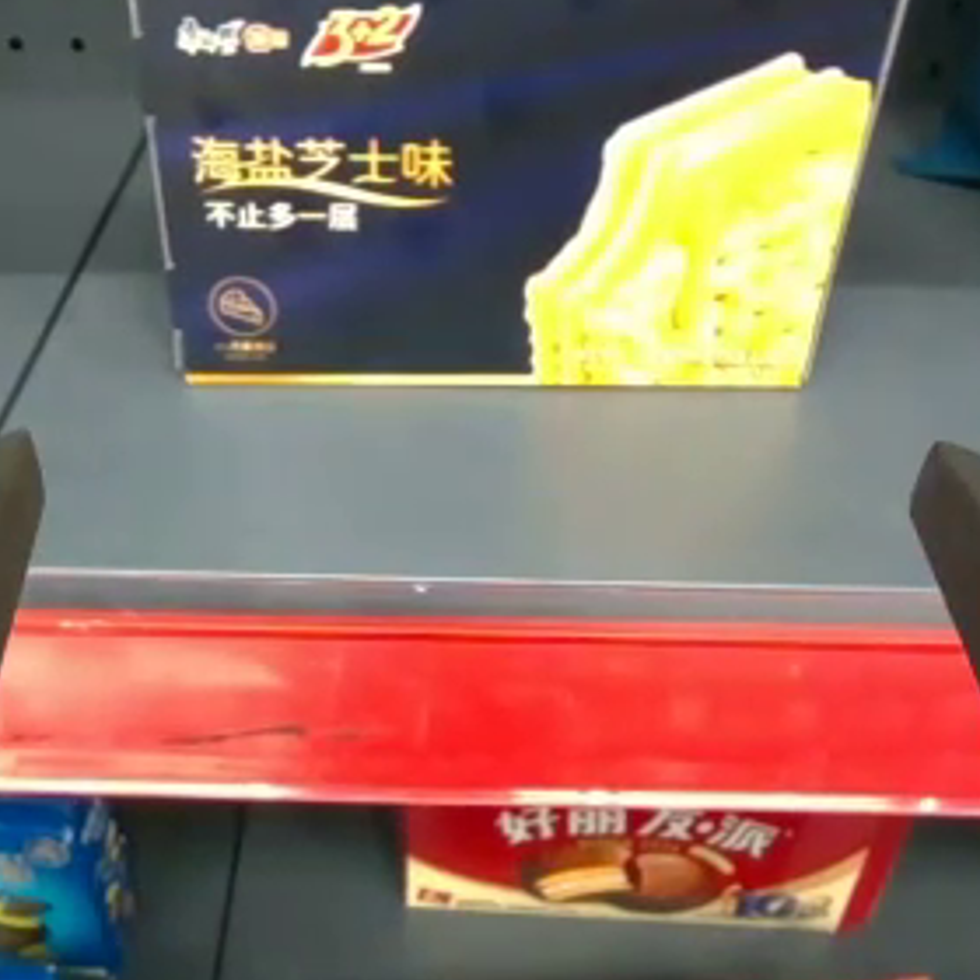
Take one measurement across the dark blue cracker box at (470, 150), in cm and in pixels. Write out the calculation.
Physical size ≈ 16.5 cm
Edge pixels: (150, 148), (861, 153)
Apparent size = √((861 − 150)² + (153 − 148)²) = 711 px
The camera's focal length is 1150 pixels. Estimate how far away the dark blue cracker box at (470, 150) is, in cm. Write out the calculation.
Distance = focal length × physical size ÷ apparent size = 1150 × 16.5 ÷ 711 = 26.7 cm
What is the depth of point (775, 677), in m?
0.243
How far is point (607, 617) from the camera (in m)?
0.245
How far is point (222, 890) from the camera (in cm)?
64.3
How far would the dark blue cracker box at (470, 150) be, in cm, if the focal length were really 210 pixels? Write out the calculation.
Distance = focal length × physical size ÷ apparent size = 210 × 16.5 ÷ 711 = 4.9 cm
